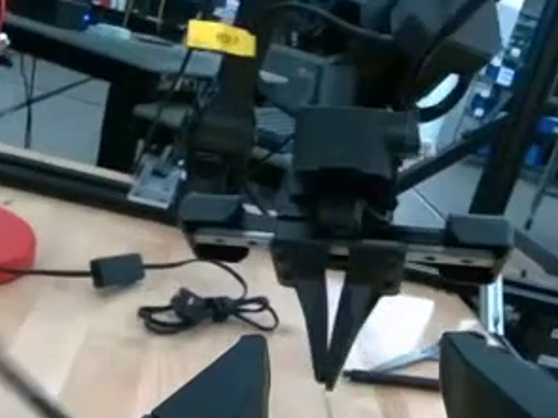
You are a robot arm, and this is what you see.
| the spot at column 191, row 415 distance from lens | 3 inches. |
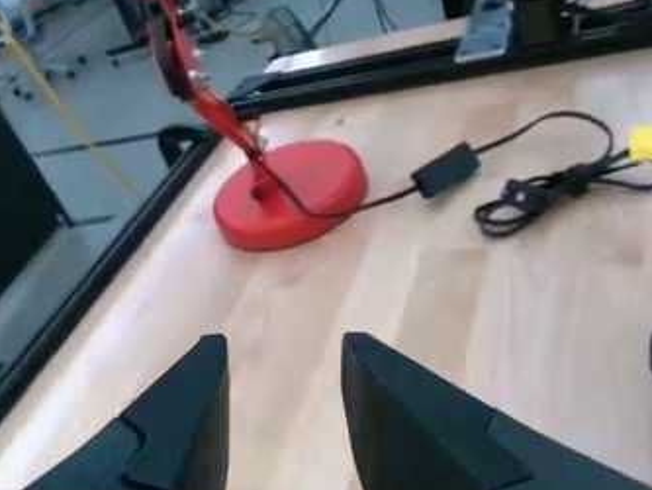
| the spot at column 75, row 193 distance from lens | 127 inches. |
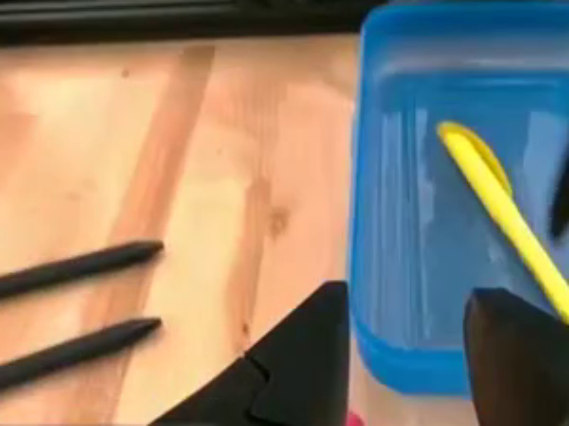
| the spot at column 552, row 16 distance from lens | 13 inches. |
